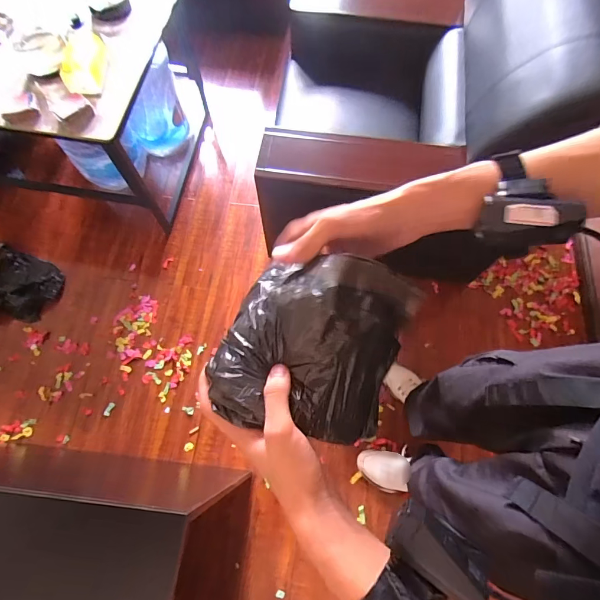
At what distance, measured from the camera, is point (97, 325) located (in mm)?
1440

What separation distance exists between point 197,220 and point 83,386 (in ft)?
2.556

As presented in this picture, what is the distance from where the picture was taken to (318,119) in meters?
1.319

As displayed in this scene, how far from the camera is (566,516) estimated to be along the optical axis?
0.368 m

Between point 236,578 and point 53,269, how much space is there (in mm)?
1325

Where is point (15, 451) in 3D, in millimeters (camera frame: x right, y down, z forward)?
(-923, 491, 1215)

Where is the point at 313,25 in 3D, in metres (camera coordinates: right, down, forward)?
(0.048, -0.952, 1.303)

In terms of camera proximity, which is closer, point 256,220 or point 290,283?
point 290,283

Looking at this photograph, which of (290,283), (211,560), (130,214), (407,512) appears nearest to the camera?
(407,512)

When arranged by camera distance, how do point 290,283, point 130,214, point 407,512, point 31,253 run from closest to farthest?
point 407,512 → point 290,283 → point 31,253 → point 130,214

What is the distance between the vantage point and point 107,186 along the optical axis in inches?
64.38

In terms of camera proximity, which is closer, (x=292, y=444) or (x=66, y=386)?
(x=292, y=444)

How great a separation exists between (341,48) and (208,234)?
0.874 meters

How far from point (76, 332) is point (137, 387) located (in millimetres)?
336

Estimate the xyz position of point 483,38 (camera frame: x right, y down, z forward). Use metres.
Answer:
(0.514, -0.730, 1.048)

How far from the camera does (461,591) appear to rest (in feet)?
0.802

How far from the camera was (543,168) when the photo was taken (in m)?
0.298

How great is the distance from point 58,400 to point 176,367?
17.02 inches

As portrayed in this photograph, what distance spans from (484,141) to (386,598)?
1045 mm

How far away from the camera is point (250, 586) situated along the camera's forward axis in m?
1.147

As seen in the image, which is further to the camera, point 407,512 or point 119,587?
point 119,587

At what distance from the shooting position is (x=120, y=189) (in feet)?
5.399

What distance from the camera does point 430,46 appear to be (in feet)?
4.462
